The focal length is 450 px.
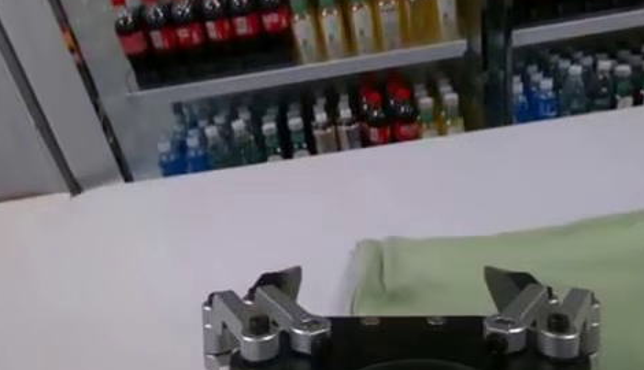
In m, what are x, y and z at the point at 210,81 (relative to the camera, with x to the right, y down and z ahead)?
(-0.281, -0.264, 1.169)

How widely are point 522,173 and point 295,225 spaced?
0.704 ft

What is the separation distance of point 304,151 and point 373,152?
79.0 centimetres

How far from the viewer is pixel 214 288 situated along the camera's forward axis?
359 millimetres

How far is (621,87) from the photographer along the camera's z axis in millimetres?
1142

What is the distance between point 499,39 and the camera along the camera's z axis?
1.030 meters

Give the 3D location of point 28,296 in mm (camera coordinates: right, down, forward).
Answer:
(-236, 90, 394)

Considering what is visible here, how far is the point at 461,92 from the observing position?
1.242m

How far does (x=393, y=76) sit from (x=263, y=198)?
99.6 centimetres

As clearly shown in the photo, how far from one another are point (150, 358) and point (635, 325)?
0.311 m

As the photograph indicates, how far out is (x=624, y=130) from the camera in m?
0.426

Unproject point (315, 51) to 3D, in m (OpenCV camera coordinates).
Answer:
(-0.014, -0.344, 1.154)

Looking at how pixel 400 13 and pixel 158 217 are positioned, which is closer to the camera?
pixel 158 217

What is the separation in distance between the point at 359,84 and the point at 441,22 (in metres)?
0.340

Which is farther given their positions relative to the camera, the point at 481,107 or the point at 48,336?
the point at 481,107

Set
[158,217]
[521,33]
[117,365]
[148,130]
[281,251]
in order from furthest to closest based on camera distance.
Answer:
1. [148,130]
2. [521,33]
3. [158,217]
4. [281,251]
5. [117,365]

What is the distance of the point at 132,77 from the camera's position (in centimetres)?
123.0

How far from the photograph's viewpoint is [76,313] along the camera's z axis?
36.8cm

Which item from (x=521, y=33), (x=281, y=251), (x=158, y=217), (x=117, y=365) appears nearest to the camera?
(x=117, y=365)

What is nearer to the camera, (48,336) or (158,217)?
(48,336)

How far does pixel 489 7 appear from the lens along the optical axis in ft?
3.257

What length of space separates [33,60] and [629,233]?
6.796 feet

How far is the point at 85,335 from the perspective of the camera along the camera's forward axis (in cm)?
34.6
